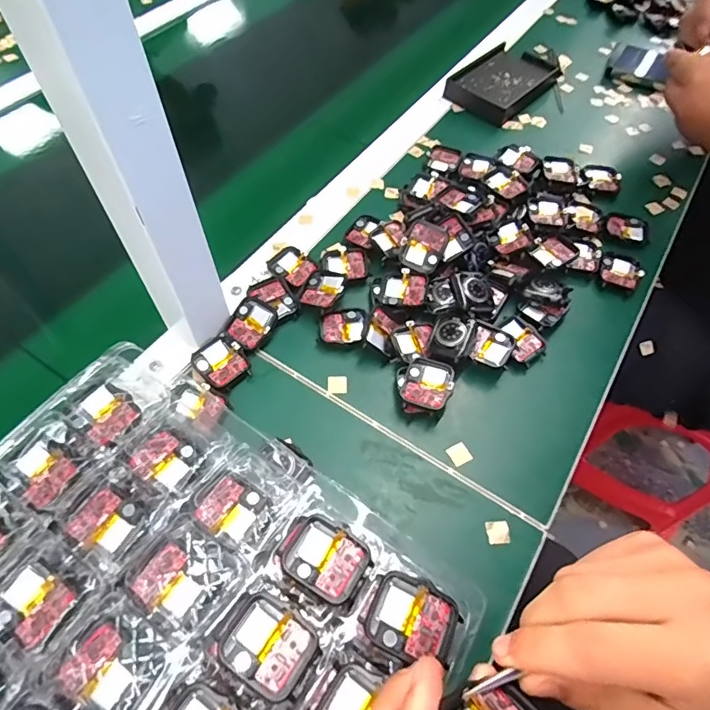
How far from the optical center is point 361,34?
1.571m

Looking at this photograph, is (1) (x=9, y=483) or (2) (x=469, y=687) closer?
(2) (x=469, y=687)

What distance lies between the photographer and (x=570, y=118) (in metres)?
0.619

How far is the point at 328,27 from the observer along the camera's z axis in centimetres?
161.0

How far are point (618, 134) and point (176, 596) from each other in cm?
67.5

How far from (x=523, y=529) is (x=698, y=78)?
1.419 ft

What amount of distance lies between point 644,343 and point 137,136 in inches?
23.14

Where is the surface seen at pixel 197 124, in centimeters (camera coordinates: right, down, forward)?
(-39.1, -57.4, 121.2)

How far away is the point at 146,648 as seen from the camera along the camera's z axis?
0.799 ft

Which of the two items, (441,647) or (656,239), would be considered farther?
(656,239)

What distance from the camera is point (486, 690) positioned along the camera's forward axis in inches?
8.07

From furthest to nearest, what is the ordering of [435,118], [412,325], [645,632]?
[435,118], [412,325], [645,632]

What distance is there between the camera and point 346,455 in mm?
369

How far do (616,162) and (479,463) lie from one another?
41.6cm

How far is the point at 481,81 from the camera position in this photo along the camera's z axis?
620 mm

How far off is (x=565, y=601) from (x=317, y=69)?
1908 millimetres

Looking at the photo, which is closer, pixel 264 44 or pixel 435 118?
pixel 435 118

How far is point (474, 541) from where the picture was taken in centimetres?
34.2

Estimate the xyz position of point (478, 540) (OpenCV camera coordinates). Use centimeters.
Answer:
(8.7, 13.0, 34.3)

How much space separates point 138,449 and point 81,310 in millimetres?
666

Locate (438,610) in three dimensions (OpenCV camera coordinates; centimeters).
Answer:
(4.4, 13.4, 25.6)

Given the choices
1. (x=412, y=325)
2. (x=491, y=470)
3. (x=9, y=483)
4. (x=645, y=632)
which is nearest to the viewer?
(x=645, y=632)

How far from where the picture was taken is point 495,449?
0.380 metres
